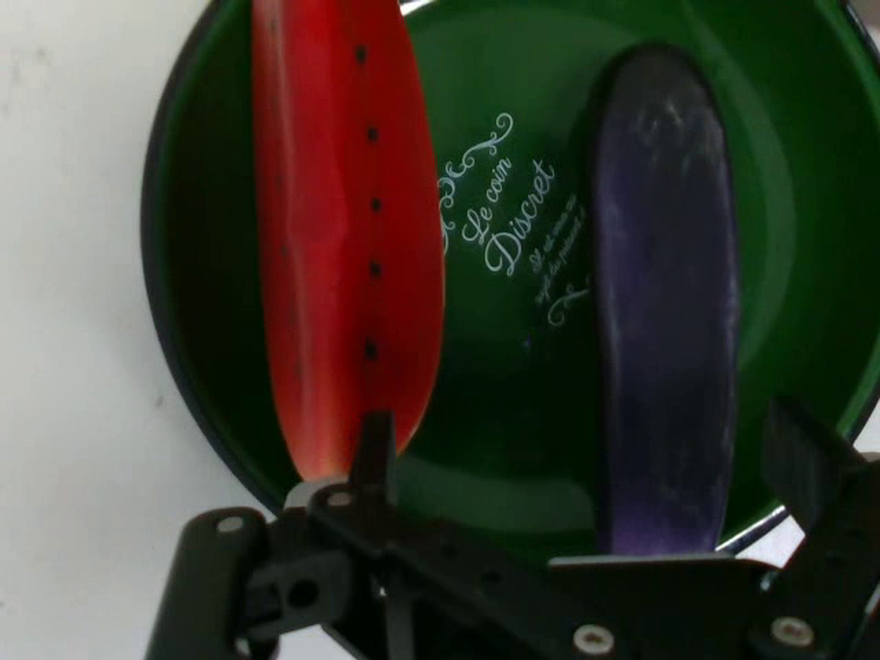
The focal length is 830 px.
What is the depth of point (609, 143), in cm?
22.9
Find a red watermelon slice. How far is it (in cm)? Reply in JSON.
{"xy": [343, 234], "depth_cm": 20.0}
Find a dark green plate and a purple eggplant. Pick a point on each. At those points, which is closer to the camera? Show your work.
Dark green plate: pixel (508, 109), depth: about 27.1 cm
Purple eggplant: pixel (667, 303), depth: about 22.4 cm
Depths: 22.4 < 27.1
Closer: purple eggplant
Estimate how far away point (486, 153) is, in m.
0.27
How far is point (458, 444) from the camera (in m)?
0.27
